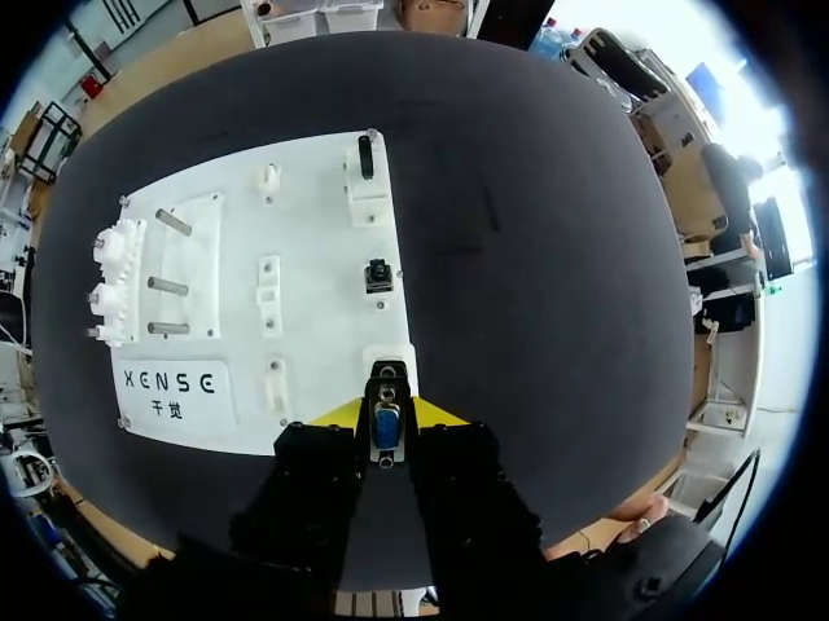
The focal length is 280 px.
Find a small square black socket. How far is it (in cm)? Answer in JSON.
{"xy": [378, 274], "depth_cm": 16.5}
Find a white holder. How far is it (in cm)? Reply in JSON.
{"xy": [369, 207], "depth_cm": 18.0}
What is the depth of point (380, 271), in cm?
16.5
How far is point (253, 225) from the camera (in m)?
0.18
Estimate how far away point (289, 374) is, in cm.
17.5
